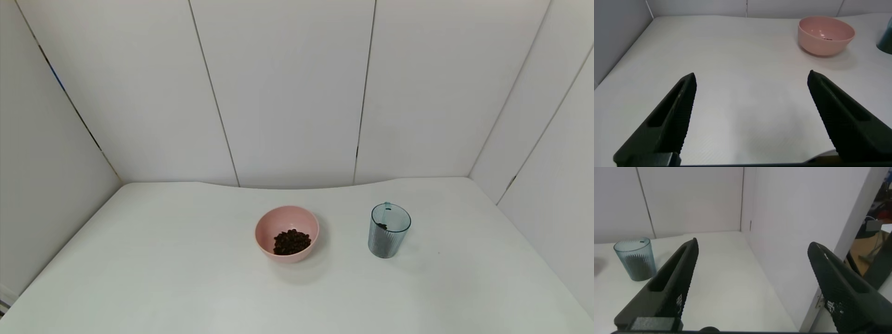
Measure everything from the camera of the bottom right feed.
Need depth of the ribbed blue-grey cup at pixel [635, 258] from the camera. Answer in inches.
Along the camera's viewing axis, the ribbed blue-grey cup at pixel [635, 258] is 16 inches out.
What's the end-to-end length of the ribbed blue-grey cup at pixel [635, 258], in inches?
The longest side of the ribbed blue-grey cup at pixel [635, 258] is approximately 5 inches.
